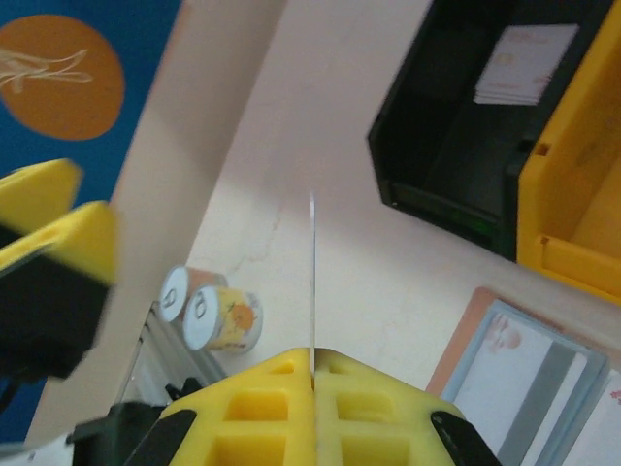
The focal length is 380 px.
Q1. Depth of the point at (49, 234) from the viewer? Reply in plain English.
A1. The depth is 17.1 centimetres.

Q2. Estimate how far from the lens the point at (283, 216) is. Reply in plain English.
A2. It's 47.1 centimetres away.

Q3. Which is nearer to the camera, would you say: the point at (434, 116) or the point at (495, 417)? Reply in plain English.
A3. The point at (495, 417) is closest.

